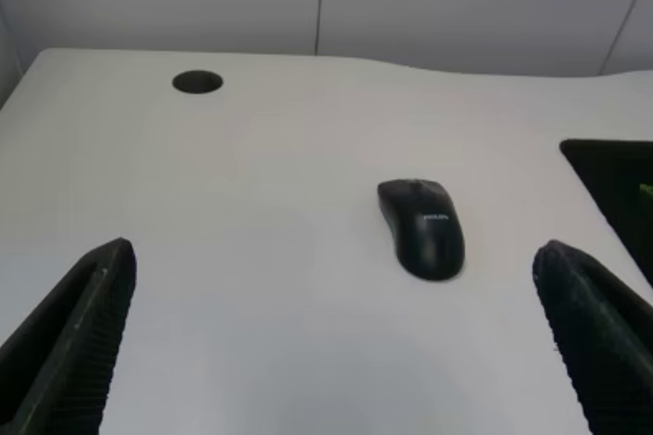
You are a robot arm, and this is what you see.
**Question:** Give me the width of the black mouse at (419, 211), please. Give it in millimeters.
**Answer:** 49

